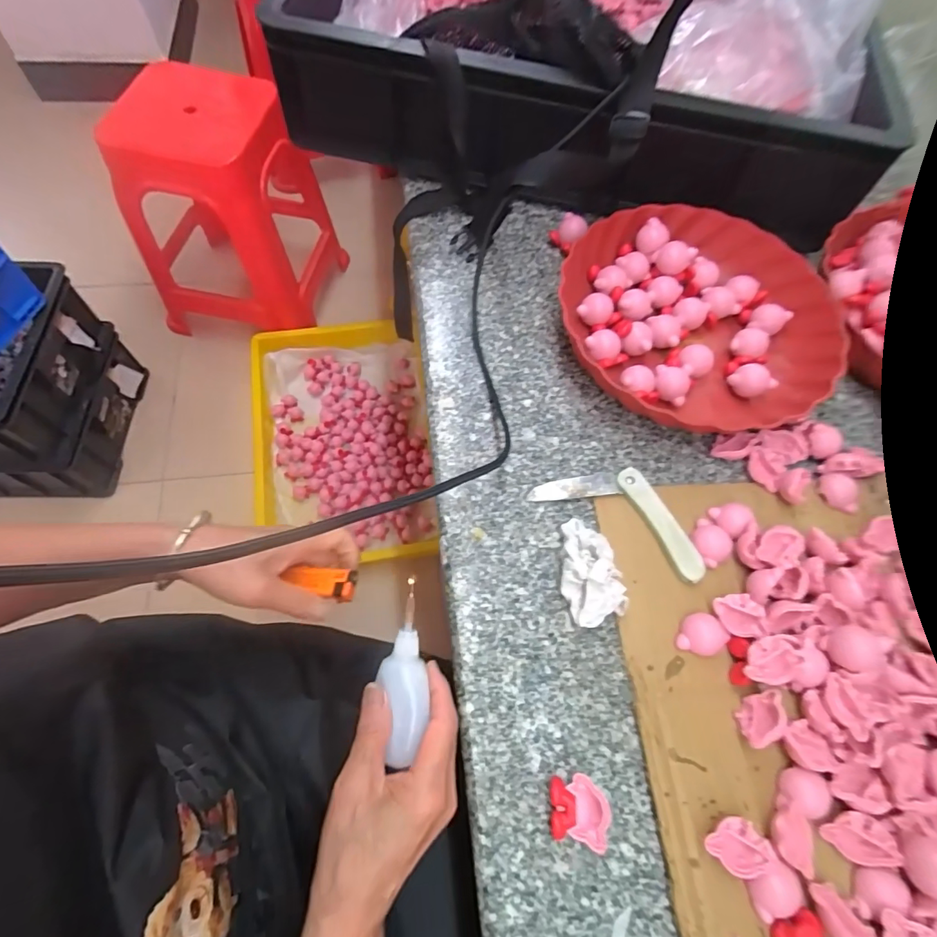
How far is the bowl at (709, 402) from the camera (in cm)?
45.2
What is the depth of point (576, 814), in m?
0.293
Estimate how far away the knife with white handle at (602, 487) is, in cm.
38.6
